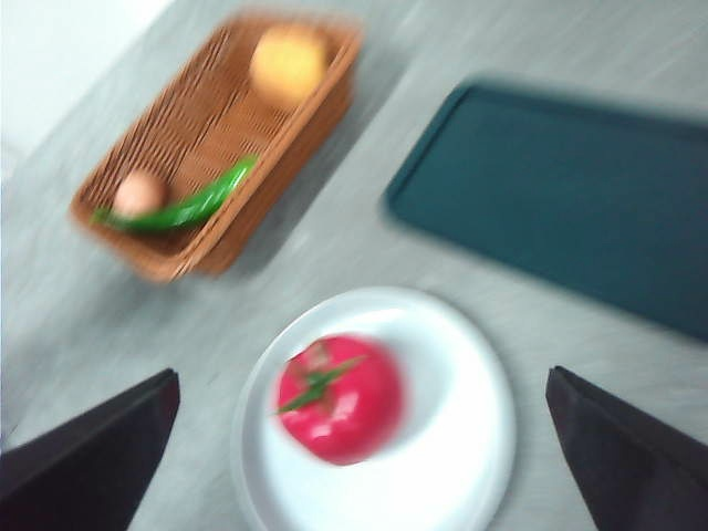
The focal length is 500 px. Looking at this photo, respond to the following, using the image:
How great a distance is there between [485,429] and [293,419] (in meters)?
0.116

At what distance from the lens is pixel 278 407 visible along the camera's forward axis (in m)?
0.311

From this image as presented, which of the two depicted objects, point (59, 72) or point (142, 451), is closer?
point (142, 451)

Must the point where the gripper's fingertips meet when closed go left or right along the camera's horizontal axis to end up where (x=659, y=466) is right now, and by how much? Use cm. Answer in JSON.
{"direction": "right", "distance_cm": 4.8}

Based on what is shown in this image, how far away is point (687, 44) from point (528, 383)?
11.83 inches

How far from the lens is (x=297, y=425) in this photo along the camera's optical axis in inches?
11.69

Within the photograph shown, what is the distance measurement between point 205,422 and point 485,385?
0.215 metres

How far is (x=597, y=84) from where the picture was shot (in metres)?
0.403

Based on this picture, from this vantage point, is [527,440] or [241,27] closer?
[527,440]

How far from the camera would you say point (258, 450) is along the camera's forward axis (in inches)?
13.71

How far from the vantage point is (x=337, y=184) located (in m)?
0.452

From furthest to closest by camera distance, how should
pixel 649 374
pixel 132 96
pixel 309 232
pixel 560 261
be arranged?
pixel 132 96 > pixel 309 232 > pixel 560 261 > pixel 649 374

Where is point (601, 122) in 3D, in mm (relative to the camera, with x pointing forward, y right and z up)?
(382, 182, 108)

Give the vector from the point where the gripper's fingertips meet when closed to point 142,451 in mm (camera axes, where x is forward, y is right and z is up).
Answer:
(-18, -47, -10)

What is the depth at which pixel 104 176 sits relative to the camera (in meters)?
0.482

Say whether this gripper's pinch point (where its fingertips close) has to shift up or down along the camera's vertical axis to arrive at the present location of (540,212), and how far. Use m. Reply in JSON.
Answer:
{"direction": "up", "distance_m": 0.067}

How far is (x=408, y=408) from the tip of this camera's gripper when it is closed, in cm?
21.9

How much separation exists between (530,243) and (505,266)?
24 mm

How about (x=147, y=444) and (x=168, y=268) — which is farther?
(x=168, y=268)

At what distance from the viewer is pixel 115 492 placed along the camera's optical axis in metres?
0.097

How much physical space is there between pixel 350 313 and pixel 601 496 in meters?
0.278

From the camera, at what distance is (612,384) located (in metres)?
0.299

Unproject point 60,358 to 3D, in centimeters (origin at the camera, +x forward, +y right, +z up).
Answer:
(47.0, -28.4, -8.9)

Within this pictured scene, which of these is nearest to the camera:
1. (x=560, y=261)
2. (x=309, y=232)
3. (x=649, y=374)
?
(x=649, y=374)

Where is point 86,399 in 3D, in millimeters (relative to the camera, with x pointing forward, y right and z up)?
(436, -240, -118)

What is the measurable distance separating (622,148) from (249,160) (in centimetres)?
30.0

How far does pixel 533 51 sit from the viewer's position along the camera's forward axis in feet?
1.459
